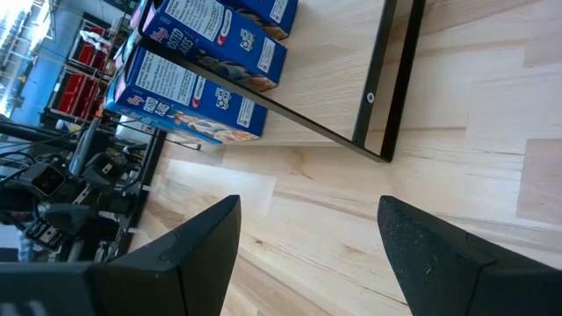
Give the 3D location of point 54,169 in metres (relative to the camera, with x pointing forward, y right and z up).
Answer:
(0.510, -0.419, -0.021)

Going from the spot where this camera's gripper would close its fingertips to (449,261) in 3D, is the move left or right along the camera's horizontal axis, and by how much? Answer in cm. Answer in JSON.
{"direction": "right", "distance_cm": 2.9}

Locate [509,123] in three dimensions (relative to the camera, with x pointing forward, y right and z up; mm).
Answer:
(161, 130, 20)

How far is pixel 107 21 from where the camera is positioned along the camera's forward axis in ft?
14.531

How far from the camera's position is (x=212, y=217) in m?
0.082

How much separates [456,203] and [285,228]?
0.158m

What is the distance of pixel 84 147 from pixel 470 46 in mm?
1187

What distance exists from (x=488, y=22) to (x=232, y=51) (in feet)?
0.637

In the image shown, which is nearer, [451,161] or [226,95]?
[451,161]

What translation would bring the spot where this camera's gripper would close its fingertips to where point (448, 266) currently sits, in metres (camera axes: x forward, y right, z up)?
(-0.042, 0.029, -0.007)

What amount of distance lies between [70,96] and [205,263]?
5425 mm

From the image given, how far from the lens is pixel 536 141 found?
0.151 meters

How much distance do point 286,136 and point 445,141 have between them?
12.1 cm

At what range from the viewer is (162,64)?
0.235 m

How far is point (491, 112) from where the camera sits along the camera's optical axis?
0.558 ft

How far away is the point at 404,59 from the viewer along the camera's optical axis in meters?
0.232

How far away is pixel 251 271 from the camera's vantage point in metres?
0.303

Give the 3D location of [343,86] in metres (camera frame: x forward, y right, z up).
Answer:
(0.209, 0.044, 0.053)

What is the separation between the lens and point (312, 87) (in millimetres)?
241

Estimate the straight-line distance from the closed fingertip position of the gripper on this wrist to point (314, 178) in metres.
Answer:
0.165

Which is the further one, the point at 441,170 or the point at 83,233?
the point at 83,233

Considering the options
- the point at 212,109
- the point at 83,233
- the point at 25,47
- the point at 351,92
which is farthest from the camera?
the point at 25,47

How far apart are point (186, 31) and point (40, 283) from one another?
0.237 meters

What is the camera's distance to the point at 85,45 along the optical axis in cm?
431.8

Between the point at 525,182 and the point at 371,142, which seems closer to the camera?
the point at 525,182

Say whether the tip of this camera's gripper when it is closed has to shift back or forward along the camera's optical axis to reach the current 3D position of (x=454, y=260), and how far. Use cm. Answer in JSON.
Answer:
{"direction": "back", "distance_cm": 4.4}

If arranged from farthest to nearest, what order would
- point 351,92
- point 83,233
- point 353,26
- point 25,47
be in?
point 25,47
point 83,233
point 353,26
point 351,92
